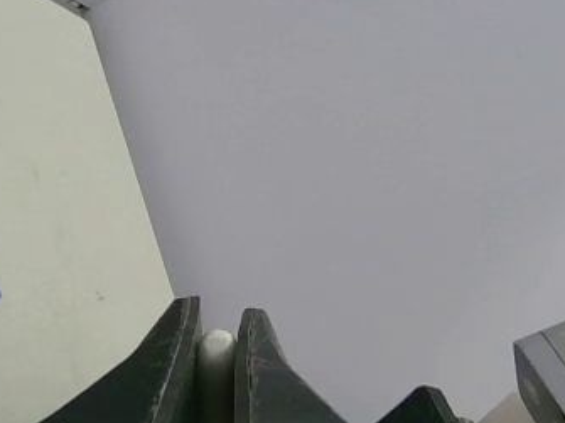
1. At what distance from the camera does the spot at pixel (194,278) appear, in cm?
89.4 centimetres
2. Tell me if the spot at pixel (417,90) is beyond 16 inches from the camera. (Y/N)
Y
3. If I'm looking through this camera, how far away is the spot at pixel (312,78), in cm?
87.1 centimetres
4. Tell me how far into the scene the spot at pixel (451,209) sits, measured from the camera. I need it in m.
0.818 metres
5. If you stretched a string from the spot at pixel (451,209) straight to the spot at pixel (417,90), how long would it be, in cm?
15.3 centimetres
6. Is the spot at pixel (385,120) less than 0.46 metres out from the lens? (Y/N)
N
